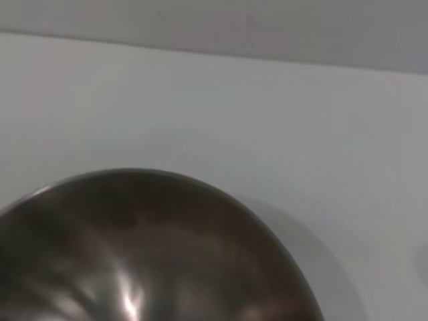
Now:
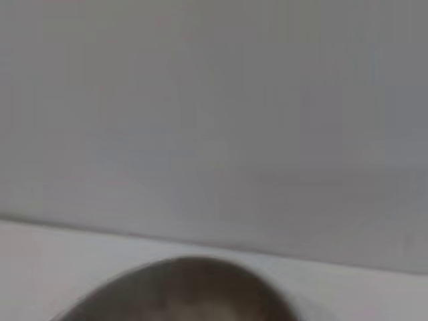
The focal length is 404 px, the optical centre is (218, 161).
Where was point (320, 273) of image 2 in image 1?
[179, 62]
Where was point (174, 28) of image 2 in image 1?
out of view
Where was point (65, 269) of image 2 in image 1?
out of view
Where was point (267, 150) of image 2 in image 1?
out of view
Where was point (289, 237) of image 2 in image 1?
[151, 26]
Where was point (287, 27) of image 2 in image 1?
out of view
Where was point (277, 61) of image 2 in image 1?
out of view
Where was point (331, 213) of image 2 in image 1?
out of view
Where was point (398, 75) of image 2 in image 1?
out of view
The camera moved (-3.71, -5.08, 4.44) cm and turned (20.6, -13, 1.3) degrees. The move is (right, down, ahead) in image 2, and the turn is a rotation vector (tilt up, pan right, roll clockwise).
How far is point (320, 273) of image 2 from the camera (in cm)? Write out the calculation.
Match in image 1: (179, 62)
Lens distortion: small
Corrected for the turn = (179, 62) rotated by (-20.6, 13, -1.3) degrees = (271, 210)
Disparity in y = 210 - 273 = -63 px
Pixels from centre = 210 - 161 = 49 px
Depth = (focal length × move down - pixels from centre × move ahead) / disparity = (404 × (-5.08) - 49 × 4.44) / (-63) = (-2052.32 - 217.56) / (-63) = -2269.88 / (-63) = 36.0 cm
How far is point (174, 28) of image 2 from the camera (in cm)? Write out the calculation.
Match in image 1: out of view, so can't triangulate
Depth by eye ≈ 27.5 cm
